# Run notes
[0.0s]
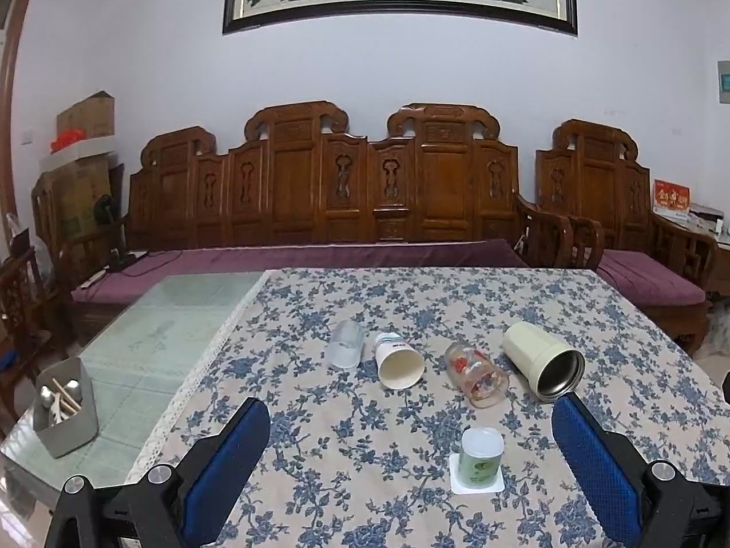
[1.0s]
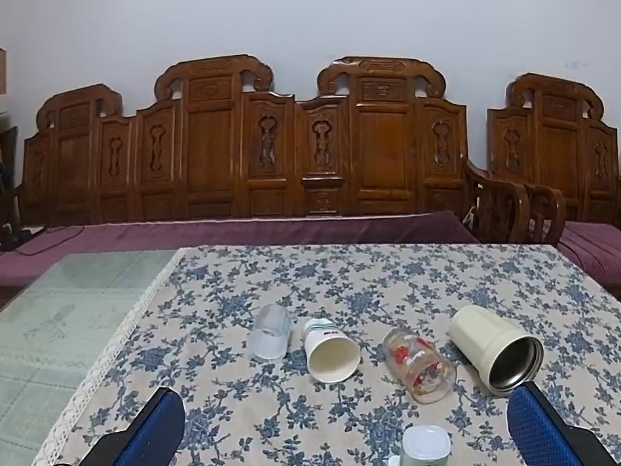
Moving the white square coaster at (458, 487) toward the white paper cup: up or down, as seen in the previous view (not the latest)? up
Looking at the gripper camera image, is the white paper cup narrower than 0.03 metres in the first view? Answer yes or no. no
